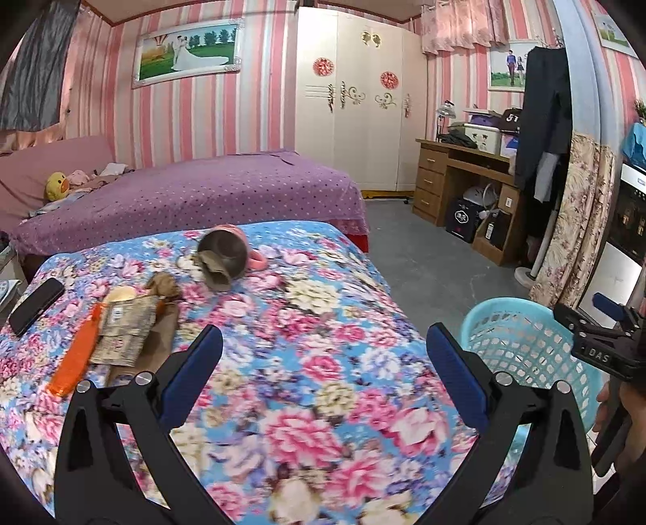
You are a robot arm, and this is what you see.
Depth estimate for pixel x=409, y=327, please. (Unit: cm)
It's roughly 27.0 cm from the lens.
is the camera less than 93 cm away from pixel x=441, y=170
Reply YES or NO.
NO
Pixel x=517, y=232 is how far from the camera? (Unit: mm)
I'd estimate 1323 mm.
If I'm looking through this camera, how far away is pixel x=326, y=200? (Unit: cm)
Roughly 107.1 cm from the viewpoint.
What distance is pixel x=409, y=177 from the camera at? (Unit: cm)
Looks like 272.5 cm.
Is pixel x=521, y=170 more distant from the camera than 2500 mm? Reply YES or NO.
NO
